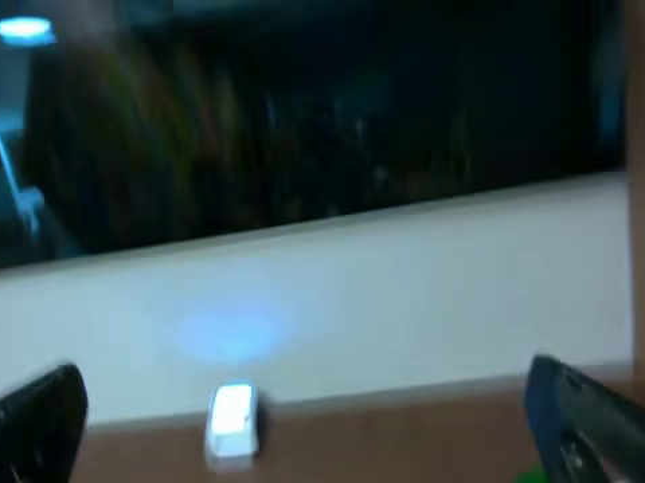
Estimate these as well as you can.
The scanner at (231,419) is at a depth of 81.4 cm.
The depth of the point at (636,110) is 73.2 cm.
The estimated distance from the scanner at (231,419) to the point at (636,110) is 87.9 cm.
From the viewpoint of this photo, the point at (556,369) is 8.8 cm away.
Measured from the camera, the point at (384,451) is 77.7 cm away.
In this image, the depth of the point at (604,240) is roughly 82.2 cm.
The segment joining the point at (384,451) and the point at (556,369) has a length of 77.5 cm.
A string stretched from the point at (436,152) to the point at (320,462) would measure 59.1 cm.
